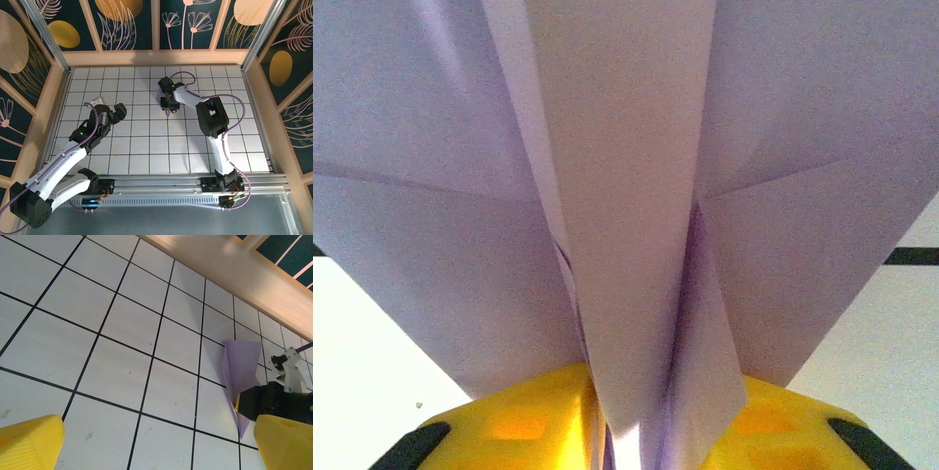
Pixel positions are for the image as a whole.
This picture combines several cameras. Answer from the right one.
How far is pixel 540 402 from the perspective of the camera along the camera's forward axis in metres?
0.07

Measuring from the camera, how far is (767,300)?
7.9 centimetres

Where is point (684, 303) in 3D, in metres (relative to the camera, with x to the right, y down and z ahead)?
(0.012, 0.013, 0.078)

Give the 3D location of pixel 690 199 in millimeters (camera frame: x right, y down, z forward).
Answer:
(12, -7, 72)

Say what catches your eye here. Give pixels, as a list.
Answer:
- paper plane (626, 196)

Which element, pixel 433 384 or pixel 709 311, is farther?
pixel 433 384

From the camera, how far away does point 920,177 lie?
7.3 cm

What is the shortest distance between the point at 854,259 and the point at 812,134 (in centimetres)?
2.7

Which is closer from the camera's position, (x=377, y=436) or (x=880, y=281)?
(x=880, y=281)

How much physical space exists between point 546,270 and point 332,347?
0.07 meters

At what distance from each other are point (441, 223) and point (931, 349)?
110 mm

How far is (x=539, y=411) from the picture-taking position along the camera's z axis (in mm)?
69

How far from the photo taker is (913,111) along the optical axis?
0.07 metres

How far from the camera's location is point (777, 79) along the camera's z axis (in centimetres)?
7.0

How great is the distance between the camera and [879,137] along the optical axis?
7.3 centimetres

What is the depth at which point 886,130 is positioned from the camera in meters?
0.07

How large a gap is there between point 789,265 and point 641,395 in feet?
0.14
